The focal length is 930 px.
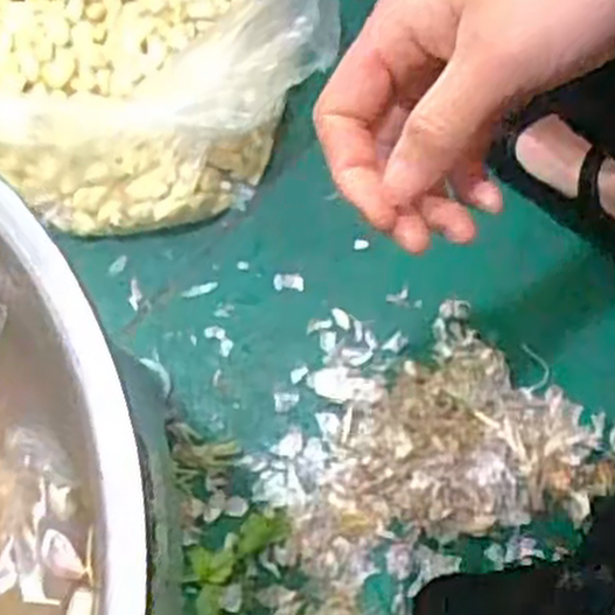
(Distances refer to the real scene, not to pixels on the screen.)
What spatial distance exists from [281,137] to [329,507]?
10.23 inches

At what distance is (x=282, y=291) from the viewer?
0.67 meters

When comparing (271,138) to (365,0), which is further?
(365,0)

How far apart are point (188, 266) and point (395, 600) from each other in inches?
10.52

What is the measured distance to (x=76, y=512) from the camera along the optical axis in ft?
0.94

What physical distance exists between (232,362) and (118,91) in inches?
8.21

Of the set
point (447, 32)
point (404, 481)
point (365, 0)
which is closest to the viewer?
point (447, 32)

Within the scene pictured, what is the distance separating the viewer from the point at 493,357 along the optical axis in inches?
25.85

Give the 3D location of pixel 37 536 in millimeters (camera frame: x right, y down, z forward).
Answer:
(-81, 68, 285)

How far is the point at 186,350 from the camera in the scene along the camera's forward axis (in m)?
0.65

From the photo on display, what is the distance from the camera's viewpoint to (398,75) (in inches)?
11.57

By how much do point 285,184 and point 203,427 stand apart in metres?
0.18

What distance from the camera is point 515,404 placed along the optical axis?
641 millimetres

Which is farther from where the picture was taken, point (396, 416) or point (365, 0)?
point (365, 0)

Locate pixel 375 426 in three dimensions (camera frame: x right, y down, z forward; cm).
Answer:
(4.5, 7.9, 62.7)

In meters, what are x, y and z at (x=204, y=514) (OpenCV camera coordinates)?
(-0.068, 0.136, 0.624)

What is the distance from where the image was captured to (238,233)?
2.221 feet

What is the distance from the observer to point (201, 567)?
24.19 inches

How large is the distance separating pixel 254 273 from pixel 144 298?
0.08m

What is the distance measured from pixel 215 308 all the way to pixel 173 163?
4.18 inches

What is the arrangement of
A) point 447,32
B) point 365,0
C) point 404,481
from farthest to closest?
point 365,0, point 404,481, point 447,32

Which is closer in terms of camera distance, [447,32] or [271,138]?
[447,32]

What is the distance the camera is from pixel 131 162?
64.7 cm
